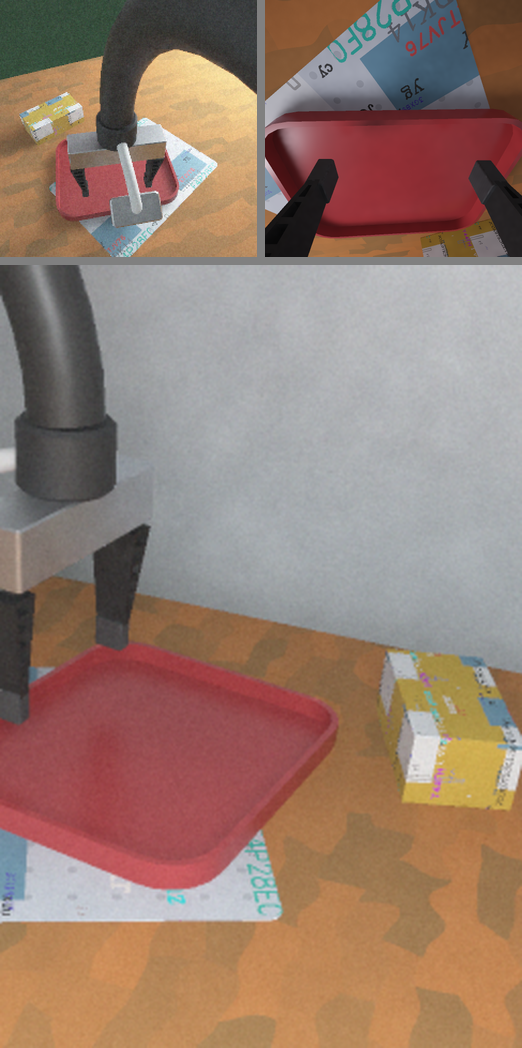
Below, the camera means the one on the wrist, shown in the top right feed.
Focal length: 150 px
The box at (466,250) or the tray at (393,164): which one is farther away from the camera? the box
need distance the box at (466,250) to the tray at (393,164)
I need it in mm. about 193 mm
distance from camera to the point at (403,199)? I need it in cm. about 18.4 cm
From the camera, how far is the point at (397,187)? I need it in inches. about 6.7 in
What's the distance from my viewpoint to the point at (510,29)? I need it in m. about 0.092 m
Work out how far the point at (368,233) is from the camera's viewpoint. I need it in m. about 0.207 m
